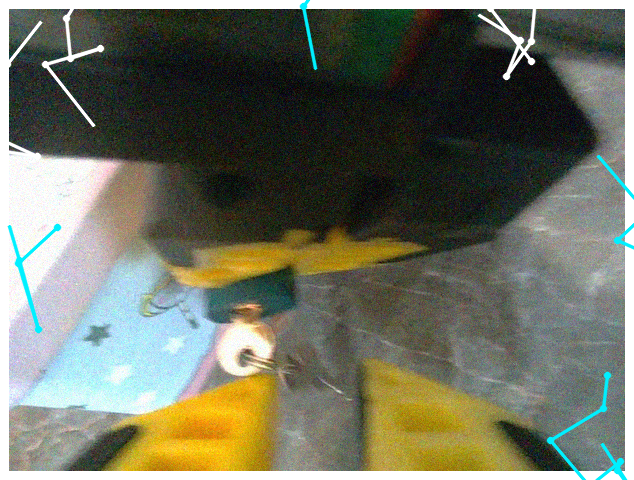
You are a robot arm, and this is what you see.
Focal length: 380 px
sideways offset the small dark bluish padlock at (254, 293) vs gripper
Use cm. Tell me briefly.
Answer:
Roughly 1.5 centimetres left.
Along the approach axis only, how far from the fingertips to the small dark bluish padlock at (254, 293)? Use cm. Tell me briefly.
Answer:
That'd be 0.6 centimetres.
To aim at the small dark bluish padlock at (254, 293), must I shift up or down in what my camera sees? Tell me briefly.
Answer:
Up, in the image.
